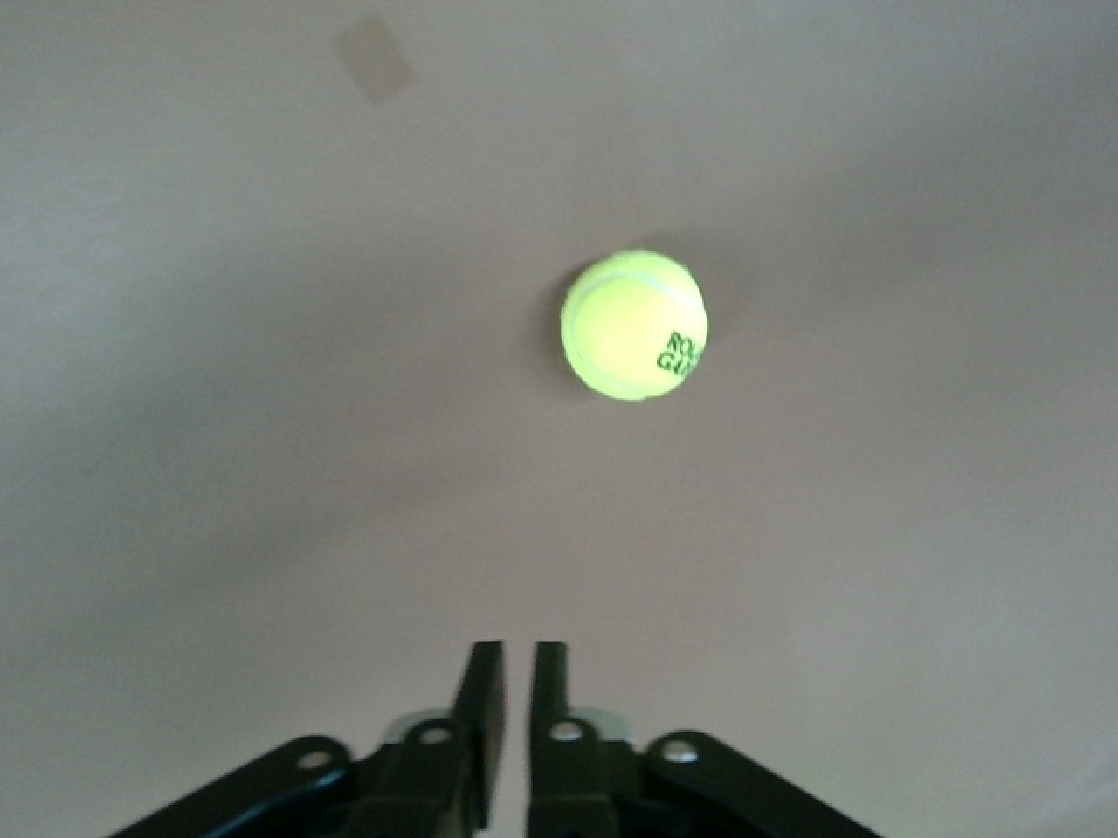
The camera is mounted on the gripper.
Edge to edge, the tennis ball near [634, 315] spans 3 inches.
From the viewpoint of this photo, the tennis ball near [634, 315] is 12 inches away.
